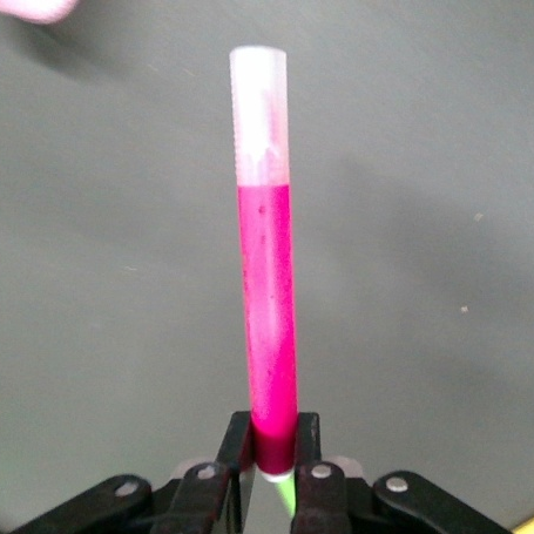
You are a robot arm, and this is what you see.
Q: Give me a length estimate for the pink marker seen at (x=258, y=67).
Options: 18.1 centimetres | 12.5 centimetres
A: 12.5 centimetres
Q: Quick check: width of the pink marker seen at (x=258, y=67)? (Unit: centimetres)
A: 1.4 centimetres
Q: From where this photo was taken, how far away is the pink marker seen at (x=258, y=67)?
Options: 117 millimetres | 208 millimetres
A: 117 millimetres
